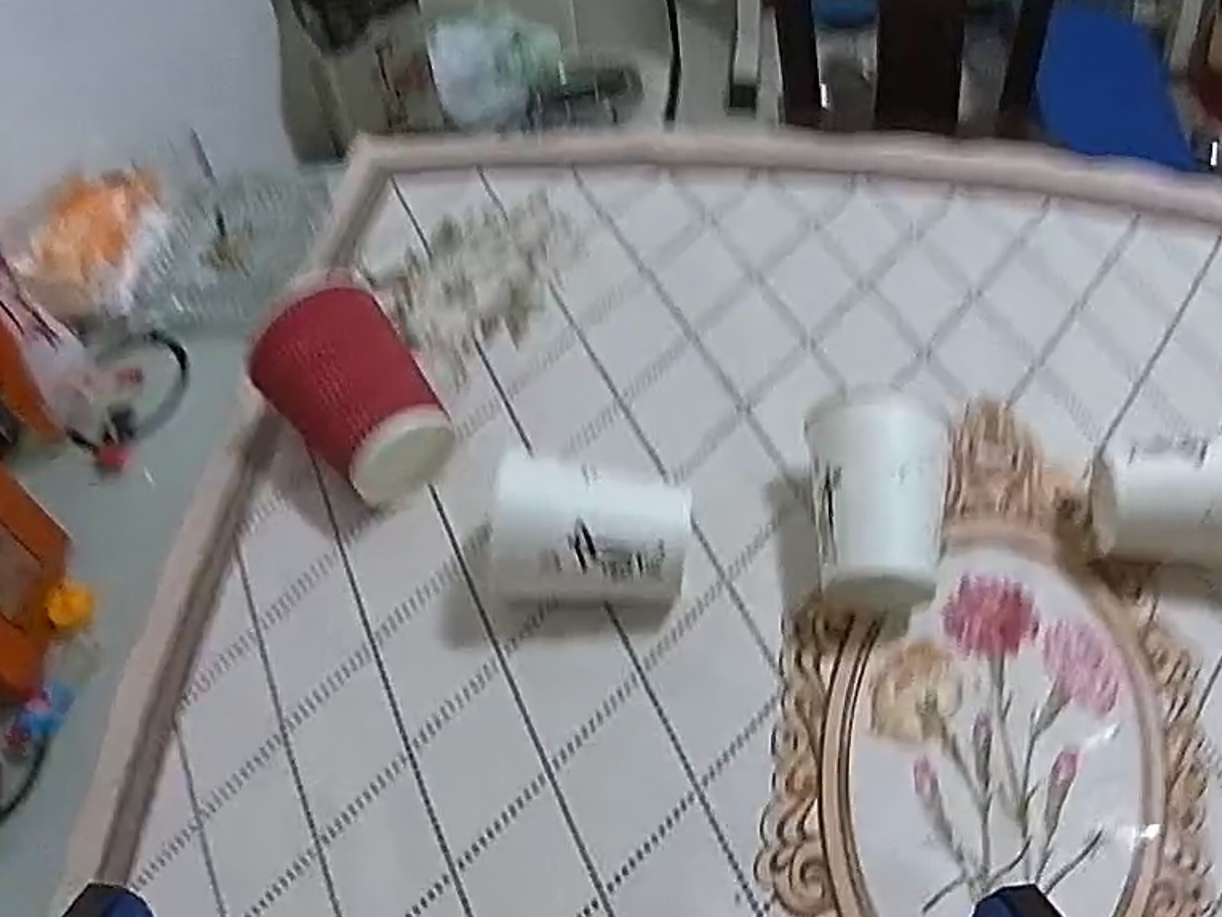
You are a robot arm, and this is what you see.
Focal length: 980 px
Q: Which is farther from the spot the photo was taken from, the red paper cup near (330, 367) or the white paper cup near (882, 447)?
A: red paper cup
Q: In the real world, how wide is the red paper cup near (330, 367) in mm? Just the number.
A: 74
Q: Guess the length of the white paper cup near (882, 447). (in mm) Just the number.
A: 102
